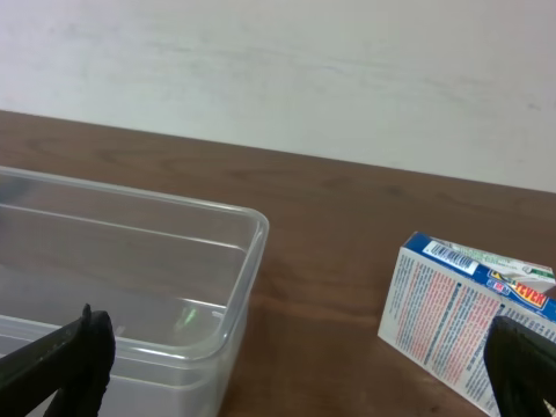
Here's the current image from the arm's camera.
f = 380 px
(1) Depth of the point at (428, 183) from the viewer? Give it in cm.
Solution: 57.8 cm
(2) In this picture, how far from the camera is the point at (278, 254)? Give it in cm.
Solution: 39.5 cm
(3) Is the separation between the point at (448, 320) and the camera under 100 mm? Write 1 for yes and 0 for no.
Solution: 0
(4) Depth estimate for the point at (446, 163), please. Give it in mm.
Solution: 596 mm
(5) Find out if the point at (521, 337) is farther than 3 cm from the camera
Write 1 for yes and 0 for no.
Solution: 1
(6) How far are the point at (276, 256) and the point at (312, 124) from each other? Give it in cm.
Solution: 27.4 cm
